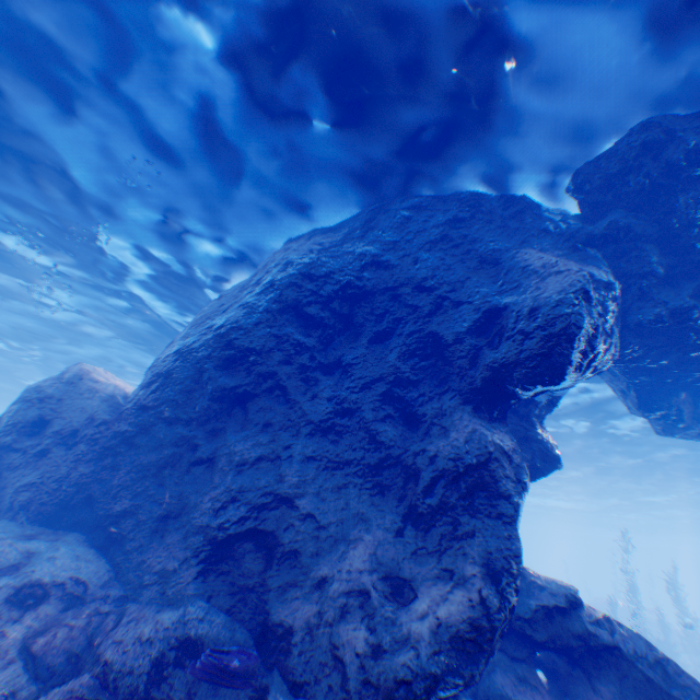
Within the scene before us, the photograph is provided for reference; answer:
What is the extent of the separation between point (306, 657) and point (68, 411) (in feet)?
24.0

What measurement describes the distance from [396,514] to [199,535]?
3.41 metres

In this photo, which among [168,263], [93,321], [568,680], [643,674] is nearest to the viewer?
[643,674]

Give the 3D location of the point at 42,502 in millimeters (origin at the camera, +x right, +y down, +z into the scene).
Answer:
(-6227, 3086, 7078)

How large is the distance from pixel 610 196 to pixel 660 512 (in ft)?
149

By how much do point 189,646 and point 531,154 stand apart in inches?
409

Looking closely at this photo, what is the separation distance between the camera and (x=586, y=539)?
71.1m

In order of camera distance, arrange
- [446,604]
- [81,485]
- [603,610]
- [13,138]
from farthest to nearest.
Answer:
[603,610]
[13,138]
[81,485]
[446,604]

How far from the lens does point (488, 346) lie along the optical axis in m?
6.48

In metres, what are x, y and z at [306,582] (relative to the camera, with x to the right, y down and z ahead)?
(-0.66, 3.57, 5.38)

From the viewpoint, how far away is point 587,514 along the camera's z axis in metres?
44.4

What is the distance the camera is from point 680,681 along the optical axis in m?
5.05

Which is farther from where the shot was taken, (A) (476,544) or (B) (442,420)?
(B) (442,420)

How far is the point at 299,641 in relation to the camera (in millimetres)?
4754

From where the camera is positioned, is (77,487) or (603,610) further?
(603,610)

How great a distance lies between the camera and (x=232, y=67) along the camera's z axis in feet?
21.3

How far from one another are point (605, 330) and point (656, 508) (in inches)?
1678

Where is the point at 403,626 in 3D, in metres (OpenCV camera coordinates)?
(0.67, 3.49, 4.42)

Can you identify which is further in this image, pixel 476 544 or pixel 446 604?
pixel 476 544

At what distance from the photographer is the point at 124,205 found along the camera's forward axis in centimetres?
979

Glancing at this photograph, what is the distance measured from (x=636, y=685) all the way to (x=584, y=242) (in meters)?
7.61

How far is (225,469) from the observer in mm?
6703

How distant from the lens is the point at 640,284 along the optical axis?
711cm
